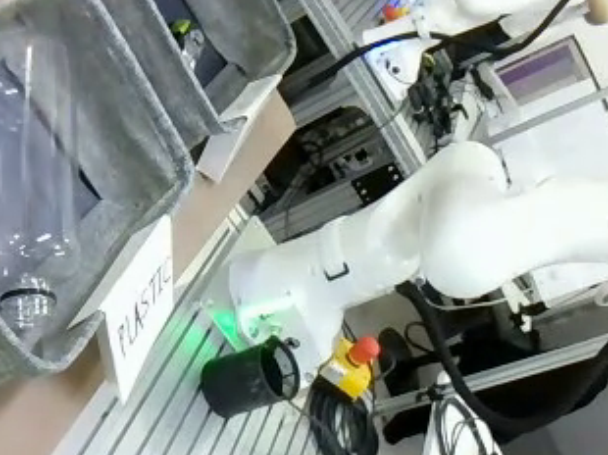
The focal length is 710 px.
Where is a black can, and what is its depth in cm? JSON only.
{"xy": [244, 381], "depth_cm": 89.8}
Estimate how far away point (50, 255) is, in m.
0.567
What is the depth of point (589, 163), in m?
2.234
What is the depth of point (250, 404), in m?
0.917
